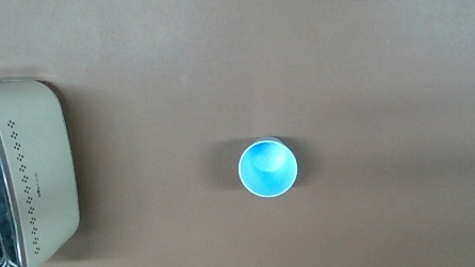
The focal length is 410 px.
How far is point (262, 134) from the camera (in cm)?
61.8
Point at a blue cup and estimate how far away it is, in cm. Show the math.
Position in the image: (266, 168)
Edge pixels: (247, 189), (288, 148)
Span in the image = sqrt((288 - 247)^2 + (189 - 148)^2) = 58 px
Actual span ≈ 8.3 cm
Depth = focal length * actual span / span in the image = 410 * 8.3 / 58 = 58.7 cm
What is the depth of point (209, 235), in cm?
65.7
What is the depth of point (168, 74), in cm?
59.8
